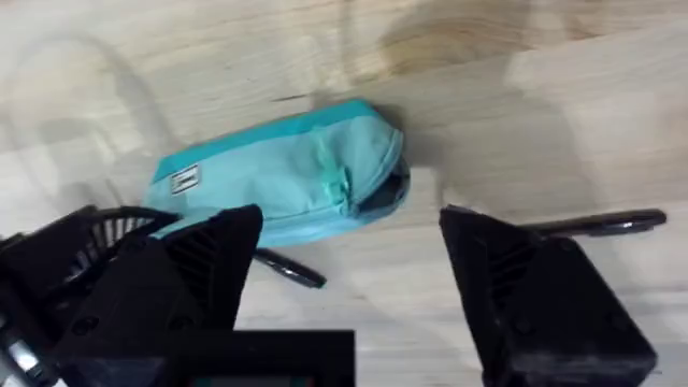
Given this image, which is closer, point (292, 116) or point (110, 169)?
point (292, 116)

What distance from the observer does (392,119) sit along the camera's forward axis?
32.4 centimetres

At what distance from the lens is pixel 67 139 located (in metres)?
0.392

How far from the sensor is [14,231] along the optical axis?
1.496 feet

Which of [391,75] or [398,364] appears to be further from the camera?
[398,364]

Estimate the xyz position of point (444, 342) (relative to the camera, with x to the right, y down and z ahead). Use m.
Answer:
(0.099, 0.161, 0.408)

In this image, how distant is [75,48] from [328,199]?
0.916ft

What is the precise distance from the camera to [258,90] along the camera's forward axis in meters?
0.335

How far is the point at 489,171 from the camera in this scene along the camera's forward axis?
32.6 cm

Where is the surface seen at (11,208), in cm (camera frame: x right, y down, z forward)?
(-38.0, 2.3, 44.3)

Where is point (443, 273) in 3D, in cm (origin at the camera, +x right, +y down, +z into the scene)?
(9.0, 8.2, 37.4)

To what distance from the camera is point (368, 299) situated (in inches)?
15.85

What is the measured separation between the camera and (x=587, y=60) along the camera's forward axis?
0.281 metres

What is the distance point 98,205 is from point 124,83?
144mm

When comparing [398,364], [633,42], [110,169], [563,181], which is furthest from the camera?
[398,364]

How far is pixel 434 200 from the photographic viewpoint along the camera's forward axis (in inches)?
13.60

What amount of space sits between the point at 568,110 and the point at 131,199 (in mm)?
411

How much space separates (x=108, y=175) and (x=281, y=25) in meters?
0.241

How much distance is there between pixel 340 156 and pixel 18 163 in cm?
36.8

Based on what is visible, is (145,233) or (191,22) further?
(191,22)

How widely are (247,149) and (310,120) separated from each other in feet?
0.182

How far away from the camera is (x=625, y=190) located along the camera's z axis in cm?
31.2

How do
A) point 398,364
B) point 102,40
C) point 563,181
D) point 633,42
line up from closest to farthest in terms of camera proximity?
point 633,42 → point 563,181 → point 102,40 → point 398,364
